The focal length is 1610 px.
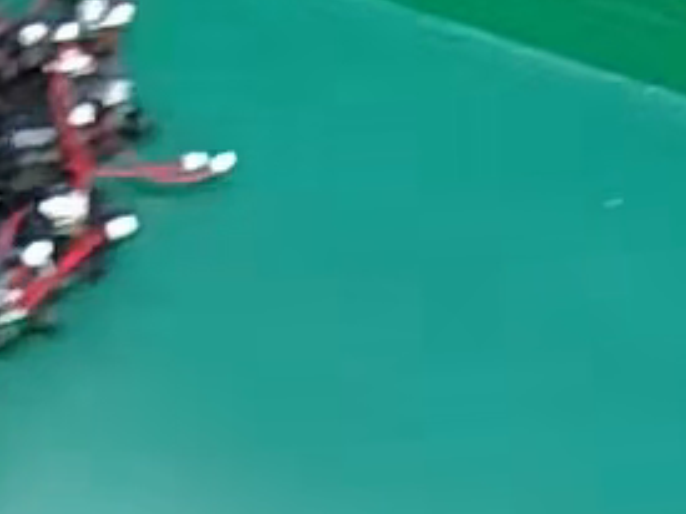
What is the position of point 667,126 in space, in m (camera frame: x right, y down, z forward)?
(0.097, -0.040, 0.489)

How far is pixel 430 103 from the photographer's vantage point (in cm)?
48.7

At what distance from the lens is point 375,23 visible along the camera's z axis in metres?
0.49

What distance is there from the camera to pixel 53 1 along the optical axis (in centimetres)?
47.5

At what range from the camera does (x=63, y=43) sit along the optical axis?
1.475 feet

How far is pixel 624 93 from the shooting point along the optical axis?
487 mm

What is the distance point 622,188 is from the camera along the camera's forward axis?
490mm

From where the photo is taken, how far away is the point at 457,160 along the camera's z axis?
19.26 inches

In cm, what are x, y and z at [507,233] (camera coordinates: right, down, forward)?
(5.0, -0.7, 49.3)

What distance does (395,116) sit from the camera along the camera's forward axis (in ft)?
1.59

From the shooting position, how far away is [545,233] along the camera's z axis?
1.617ft
